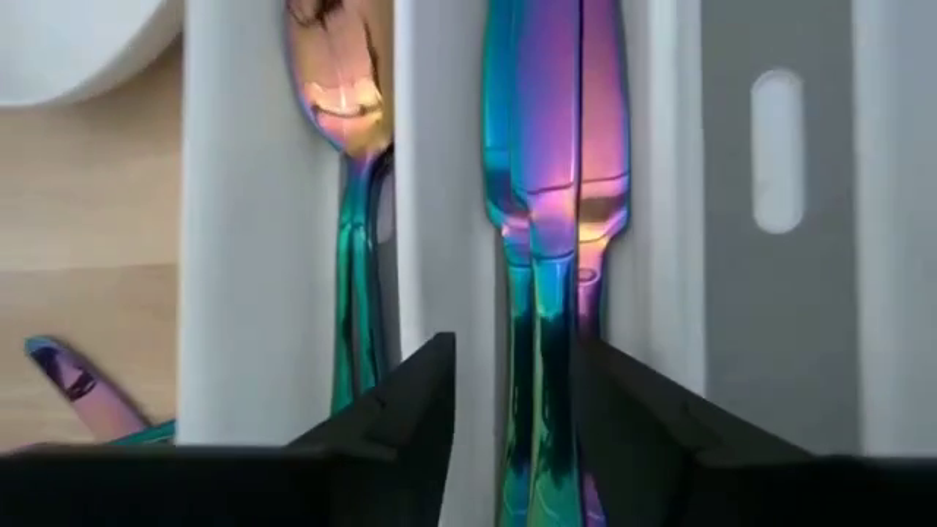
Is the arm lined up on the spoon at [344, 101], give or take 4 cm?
no
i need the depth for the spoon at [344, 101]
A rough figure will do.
Maybe 15 cm.
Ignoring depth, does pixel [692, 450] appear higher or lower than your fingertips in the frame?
Pixel [692, 450] is lower in the frame.
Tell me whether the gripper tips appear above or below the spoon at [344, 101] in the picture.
In the picture, the gripper tips are below the spoon at [344, 101].
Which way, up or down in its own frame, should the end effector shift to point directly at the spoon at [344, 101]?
It's up in the gripper's frame.
